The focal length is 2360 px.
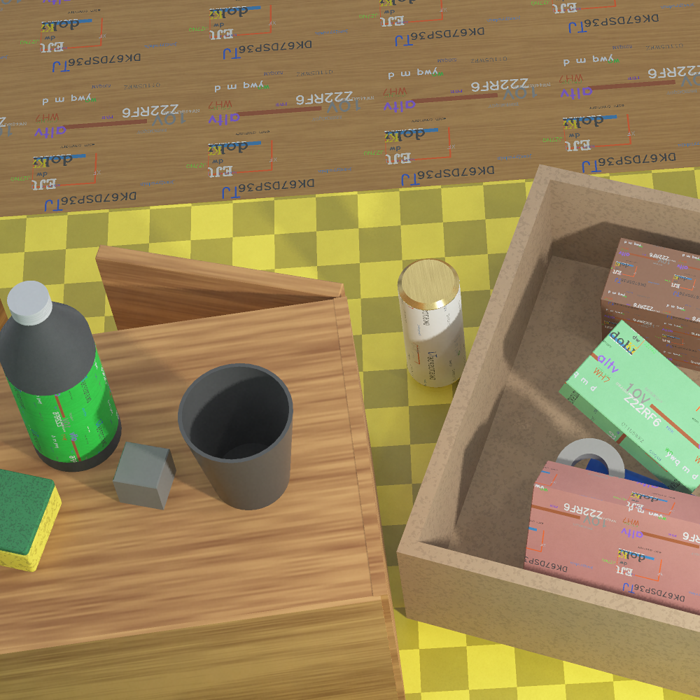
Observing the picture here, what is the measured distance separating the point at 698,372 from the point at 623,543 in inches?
10.34

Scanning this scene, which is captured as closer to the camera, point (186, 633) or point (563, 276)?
point (186, 633)

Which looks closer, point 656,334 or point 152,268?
point 152,268

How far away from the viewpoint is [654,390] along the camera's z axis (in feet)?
6.362

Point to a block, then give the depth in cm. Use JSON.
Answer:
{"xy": [144, 475], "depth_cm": 177.0}

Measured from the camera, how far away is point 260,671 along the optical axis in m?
1.814

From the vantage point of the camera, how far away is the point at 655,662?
1.896 metres

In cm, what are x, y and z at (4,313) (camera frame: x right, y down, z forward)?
(-31.5, -3.4, 215.5)

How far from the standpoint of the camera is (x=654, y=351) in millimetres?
1949

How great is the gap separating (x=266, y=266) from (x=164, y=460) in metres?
0.451

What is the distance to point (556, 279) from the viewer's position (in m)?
2.153

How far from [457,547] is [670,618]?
24.4cm

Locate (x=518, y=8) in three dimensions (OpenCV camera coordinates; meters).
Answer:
(0.229, -0.465, 3.212)

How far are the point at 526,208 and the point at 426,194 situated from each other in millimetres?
186

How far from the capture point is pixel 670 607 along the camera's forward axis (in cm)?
183.7

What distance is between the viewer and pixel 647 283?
2.033 meters

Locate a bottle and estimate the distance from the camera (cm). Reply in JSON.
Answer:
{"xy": [58, 381], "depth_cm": 171.0}

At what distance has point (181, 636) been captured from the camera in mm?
1749

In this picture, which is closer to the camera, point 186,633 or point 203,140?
point 186,633
